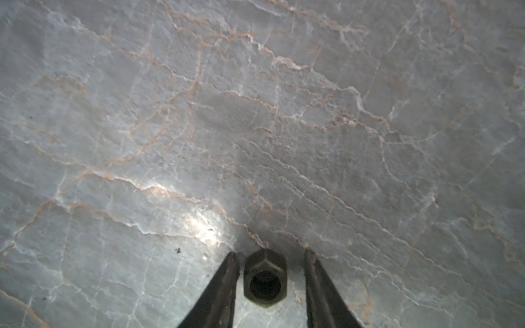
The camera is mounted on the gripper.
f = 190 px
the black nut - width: 0.020 metres
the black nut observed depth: 0.085 metres
